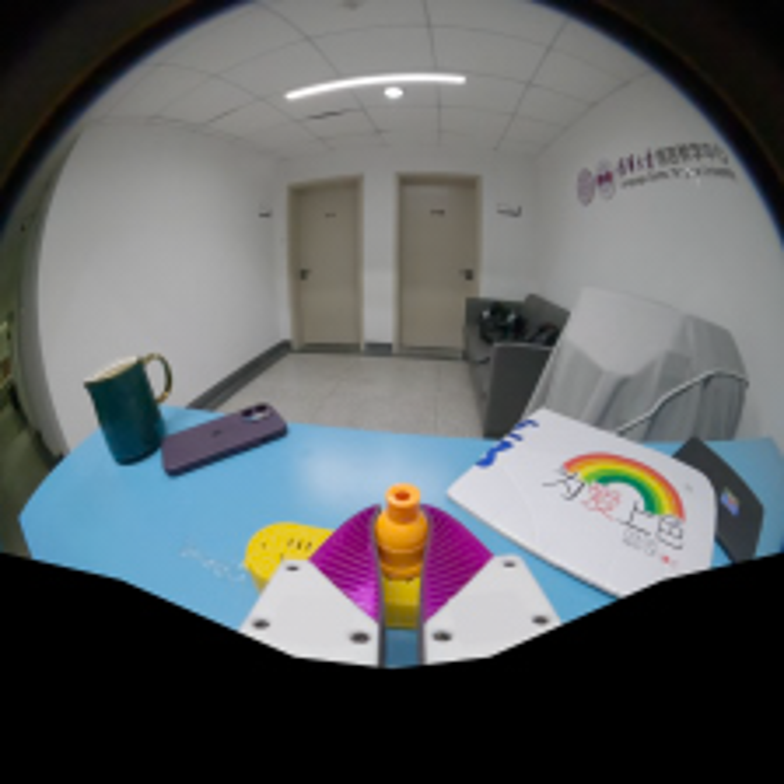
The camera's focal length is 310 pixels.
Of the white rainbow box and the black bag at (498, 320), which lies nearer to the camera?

white rainbow box

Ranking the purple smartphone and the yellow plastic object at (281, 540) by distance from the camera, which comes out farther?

purple smartphone

